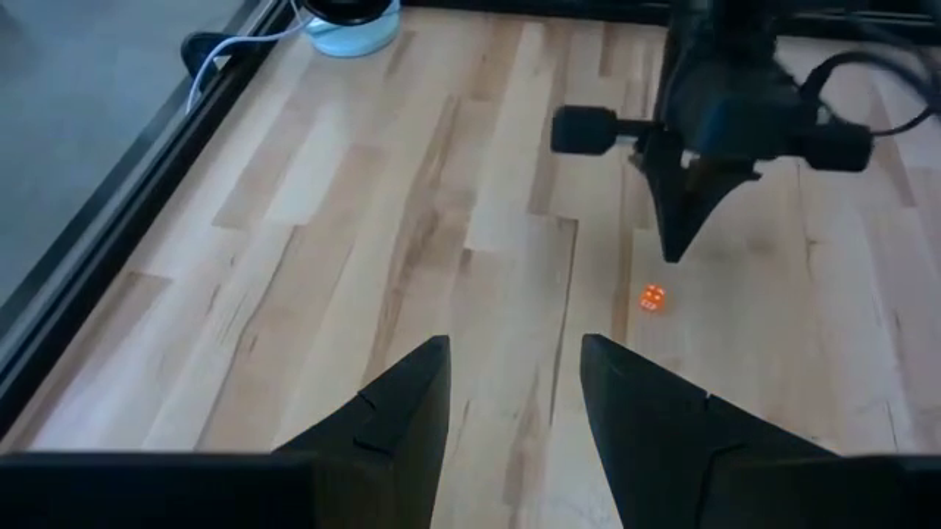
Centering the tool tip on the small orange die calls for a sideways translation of 0.122 m to the right.
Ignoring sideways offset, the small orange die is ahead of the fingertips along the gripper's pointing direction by 0.227 m.
